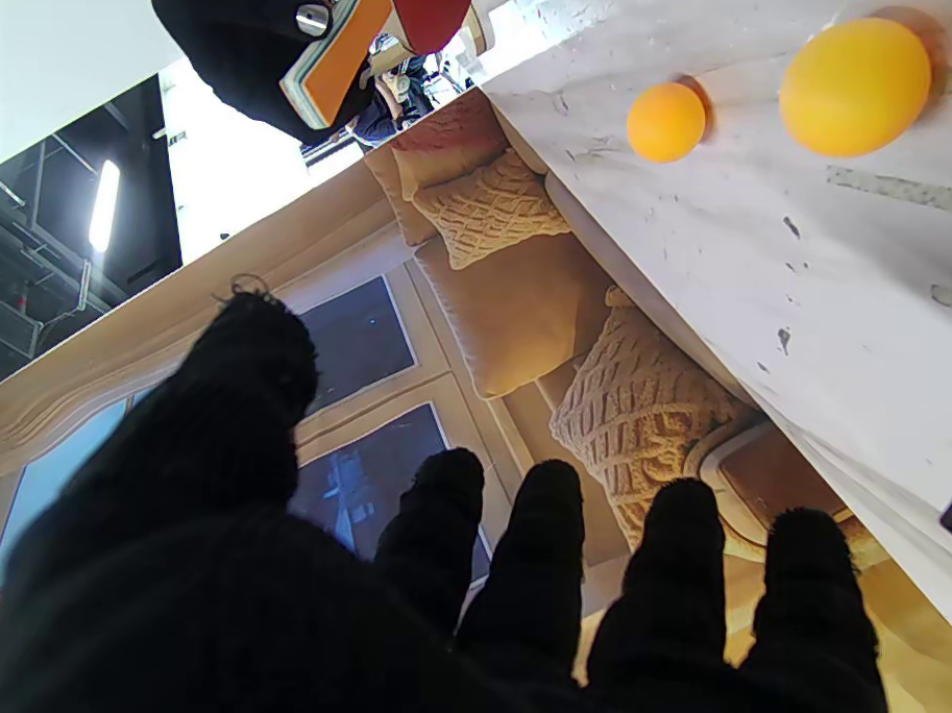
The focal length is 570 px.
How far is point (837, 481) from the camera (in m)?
0.38
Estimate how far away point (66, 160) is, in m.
4.16
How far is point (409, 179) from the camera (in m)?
0.94
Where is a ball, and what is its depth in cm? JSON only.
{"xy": [854, 91], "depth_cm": 16.3}
